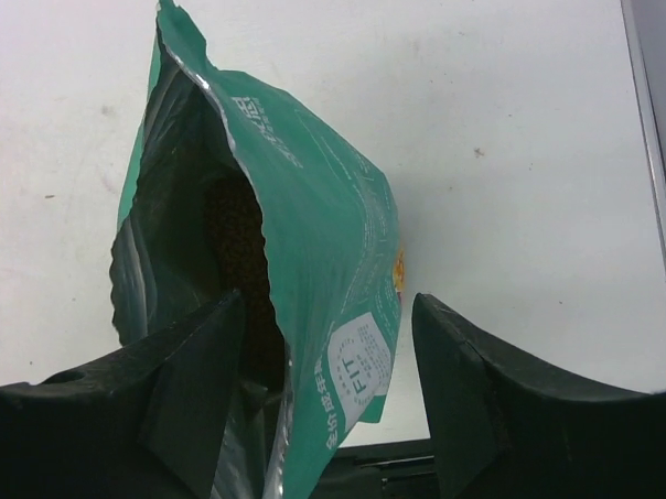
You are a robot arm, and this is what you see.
How distant is the point at 118,409 from the point at 519,267, in cm?
49 cm
How far off is the point at 118,409 from whoever took this picture, in cm?
6 cm
what is distance of the point at 160,56 to the camera
Report lengths in cm.
14 cm
Work out which of the point at 289,79 and the point at 224,112 is closer to the camera.
the point at 224,112
Which is the closer of the two, the point at 267,188 or the point at 519,267?
the point at 267,188
Straight-line distance, the point at 289,79 to the point at 267,188, in cm?
42 cm
How far away does the point at 318,229 sit from the point where this was shot, in cm?
16 cm
